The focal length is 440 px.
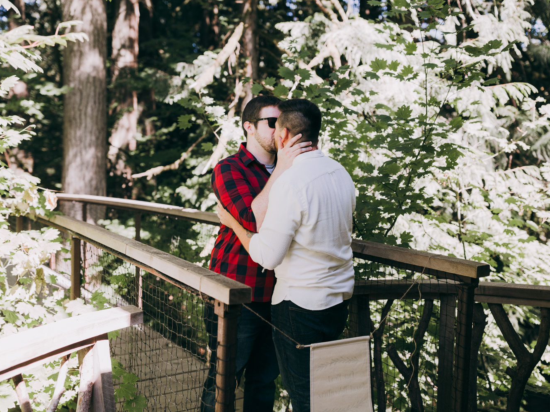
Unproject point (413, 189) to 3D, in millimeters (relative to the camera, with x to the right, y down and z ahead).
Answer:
(925, -112, 2911)

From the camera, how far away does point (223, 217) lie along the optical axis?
1886mm

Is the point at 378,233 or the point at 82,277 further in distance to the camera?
the point at 82,277

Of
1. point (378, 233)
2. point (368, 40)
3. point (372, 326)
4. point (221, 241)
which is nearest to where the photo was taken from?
point (221, 241)

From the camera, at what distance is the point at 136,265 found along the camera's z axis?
6.74 ft

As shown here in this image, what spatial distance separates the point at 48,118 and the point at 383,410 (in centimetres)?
850

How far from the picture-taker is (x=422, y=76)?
17.7ft

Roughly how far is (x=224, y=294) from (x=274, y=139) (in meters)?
0.77

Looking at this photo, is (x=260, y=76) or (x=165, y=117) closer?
(x=260, y=76)

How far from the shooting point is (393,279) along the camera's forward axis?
2287 millimetres

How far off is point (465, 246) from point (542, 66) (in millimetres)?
4133

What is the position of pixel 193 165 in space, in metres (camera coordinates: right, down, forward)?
(-1.41, -0.70, 7.54)

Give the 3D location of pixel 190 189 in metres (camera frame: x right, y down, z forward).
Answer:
(-1.41, -0.27, 7.28)

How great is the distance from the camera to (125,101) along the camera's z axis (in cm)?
844

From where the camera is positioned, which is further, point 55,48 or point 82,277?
point 55,48

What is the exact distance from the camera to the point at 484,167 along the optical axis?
6392 mm

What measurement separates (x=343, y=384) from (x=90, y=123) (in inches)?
223

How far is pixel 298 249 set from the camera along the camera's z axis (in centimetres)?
159

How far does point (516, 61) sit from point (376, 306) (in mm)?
6413

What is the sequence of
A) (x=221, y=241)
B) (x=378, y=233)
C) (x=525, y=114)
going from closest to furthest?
(x=221, y=241), (x=378, y=233), (x=525, y=114)

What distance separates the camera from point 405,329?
11.0ft

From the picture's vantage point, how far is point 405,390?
3.27 metres

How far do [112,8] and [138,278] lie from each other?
8592 millimetres
